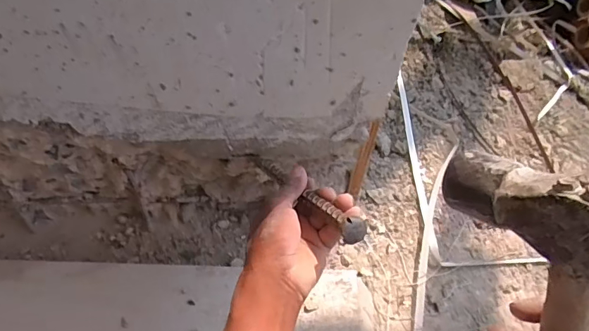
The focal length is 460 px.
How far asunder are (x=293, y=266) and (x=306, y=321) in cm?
24.7

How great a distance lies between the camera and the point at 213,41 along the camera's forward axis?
412 millimetres

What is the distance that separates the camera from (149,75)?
0.448m

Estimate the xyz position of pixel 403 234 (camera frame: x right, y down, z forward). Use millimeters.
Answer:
(179, 114, 752)

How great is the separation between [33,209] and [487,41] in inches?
38.11

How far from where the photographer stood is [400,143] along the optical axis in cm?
84.2

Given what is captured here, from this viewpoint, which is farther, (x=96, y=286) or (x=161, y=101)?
(x=96, y=286)

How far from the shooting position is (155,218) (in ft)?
2.246

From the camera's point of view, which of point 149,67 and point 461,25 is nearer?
point 149,67

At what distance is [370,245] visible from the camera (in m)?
0.730

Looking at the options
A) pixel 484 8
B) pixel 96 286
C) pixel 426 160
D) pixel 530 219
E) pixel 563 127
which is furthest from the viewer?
pixel 484 8

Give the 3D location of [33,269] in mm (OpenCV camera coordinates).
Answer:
(-359, 143, 628)

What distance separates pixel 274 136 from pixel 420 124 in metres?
0.448

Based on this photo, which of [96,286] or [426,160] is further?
[426,160]

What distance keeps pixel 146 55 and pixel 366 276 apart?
1.498ft

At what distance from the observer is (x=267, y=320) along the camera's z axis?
0.369 metres

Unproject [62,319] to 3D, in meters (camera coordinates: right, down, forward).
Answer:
(-0.302, 0.200, 0.595)

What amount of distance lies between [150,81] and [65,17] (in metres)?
0.093

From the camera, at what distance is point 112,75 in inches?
17.62

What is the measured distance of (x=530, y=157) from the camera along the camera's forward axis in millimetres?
900

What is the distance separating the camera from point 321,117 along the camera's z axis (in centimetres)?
50.4

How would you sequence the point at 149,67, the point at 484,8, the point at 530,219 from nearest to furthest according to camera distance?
the point at 530,219 < the point at 149,67 < the point at 484,8

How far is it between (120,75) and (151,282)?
308 mm
